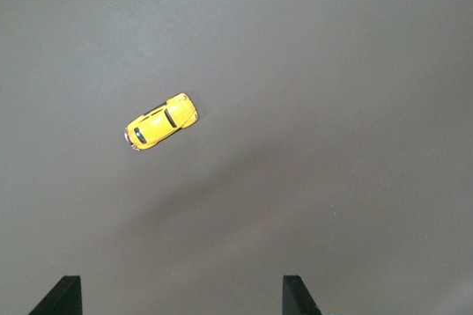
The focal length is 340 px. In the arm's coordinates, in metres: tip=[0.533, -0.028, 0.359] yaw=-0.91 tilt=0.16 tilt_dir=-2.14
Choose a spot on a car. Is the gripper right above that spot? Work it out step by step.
Car: at (155, 126)
Spot straight below the gripper: (184, 135)
Error right in the picture ≈ -0.040 m
Error up in the picture ≈ 0.022 m
Picture right, in the arm's axes = (cos(yaw), sin(yaw)) = (cos(-0.91), sin(-0.91)) = (0.614, -0.790)
Picture up, in the arm's axes = (-sin(yaw), cos(yaw)) = (0.790, 0.614)
Move = error right × picture right + error up × picture up = -0.040 × (0.614, -0.790) + 0.022 × (0.790, 0.614) = (-0.007, 0.045) m
New position = tip + move = (0.533, -0.028) + (-0.007, 0.045) = (0.526, 0.017) m
Length of the move = √((-0.007)² + 0.045²) = 0.046 m
Lined up (within 0.02 m)? 0.046 ≥ 0.02, so no
